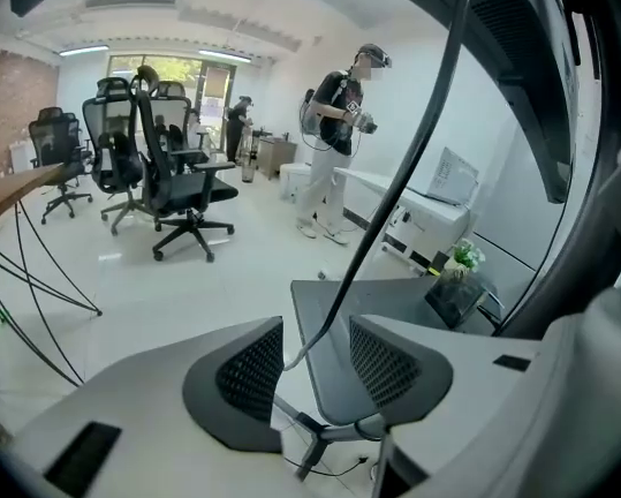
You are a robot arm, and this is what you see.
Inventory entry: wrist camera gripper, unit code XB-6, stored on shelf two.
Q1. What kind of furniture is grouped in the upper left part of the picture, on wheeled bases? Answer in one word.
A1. Chairs

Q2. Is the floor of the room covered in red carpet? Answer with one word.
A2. No

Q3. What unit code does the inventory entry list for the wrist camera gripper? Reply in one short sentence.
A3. The unit code listed is XB-6.

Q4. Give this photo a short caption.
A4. Wide-angle view of a bright office workspace

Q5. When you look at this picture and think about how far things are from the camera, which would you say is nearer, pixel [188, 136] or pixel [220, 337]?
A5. Pixel [220, 337].

